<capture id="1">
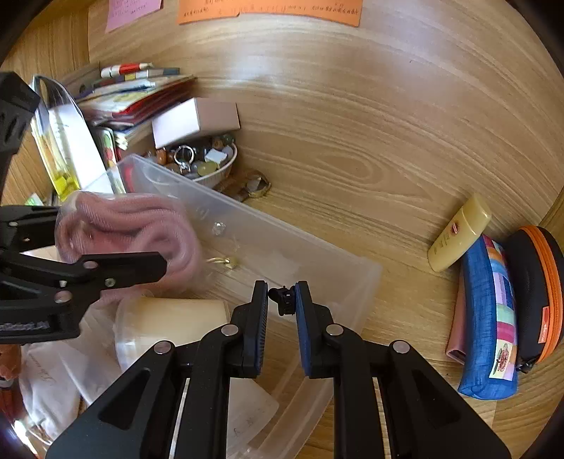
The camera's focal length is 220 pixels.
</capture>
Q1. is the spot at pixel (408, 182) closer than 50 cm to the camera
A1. Yes.

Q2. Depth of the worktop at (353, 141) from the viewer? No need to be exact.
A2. 20 cm.

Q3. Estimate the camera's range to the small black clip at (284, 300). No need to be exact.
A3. 12 cm.

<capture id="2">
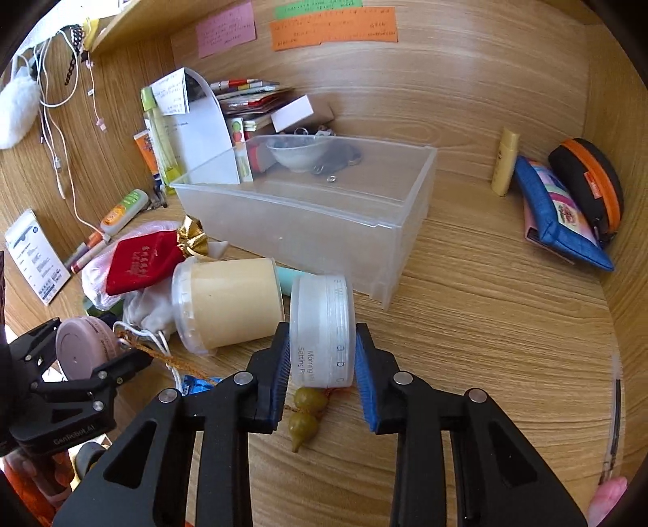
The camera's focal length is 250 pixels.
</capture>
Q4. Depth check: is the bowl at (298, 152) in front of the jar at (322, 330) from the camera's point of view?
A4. No.

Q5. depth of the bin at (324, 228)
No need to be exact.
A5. 16 cm.

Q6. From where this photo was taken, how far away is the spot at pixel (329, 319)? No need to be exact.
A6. 11 cm.

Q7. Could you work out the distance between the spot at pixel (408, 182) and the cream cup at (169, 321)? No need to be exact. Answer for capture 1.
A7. 25 cm.

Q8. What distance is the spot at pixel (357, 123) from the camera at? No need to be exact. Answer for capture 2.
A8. 36 cm.

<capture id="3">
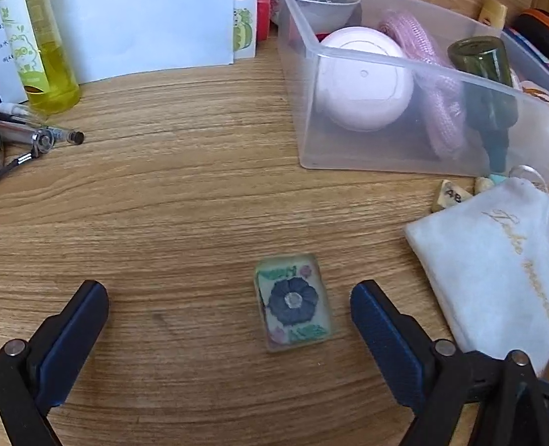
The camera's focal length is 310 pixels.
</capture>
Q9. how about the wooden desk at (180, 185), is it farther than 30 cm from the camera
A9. No.

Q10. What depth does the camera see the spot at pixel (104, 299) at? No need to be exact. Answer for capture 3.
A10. 10 cm.

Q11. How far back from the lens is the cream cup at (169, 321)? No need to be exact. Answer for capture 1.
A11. 10 cm.

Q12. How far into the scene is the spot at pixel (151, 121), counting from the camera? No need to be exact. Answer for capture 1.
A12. 19 cm.

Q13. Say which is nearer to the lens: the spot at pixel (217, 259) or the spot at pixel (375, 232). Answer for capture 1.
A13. The spot at pixel (217, 259).

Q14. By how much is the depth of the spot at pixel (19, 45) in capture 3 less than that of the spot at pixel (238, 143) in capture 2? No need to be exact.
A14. 22 cm.

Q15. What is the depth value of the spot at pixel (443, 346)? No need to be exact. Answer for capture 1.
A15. 15 cm.

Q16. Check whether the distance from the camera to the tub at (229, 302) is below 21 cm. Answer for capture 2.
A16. Yes.

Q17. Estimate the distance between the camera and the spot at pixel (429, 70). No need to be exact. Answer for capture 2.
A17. 25 cm.

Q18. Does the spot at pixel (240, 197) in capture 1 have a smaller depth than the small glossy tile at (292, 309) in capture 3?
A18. No.

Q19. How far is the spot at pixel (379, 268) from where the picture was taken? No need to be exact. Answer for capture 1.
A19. 12 cm.

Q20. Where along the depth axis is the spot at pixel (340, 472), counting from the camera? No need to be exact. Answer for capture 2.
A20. 11 cm.

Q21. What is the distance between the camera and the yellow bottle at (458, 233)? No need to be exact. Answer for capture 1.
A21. 17 cm.

